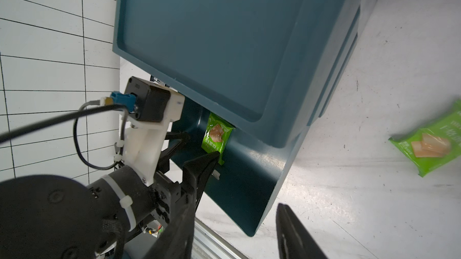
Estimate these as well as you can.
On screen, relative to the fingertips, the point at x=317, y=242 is lower.
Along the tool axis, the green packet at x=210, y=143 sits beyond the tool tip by 20.7 centimeters.
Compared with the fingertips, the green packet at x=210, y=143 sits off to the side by 5.1 centimeters left.
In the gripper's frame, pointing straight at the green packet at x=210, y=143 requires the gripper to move down.
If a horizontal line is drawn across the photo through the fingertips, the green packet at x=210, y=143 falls above it.
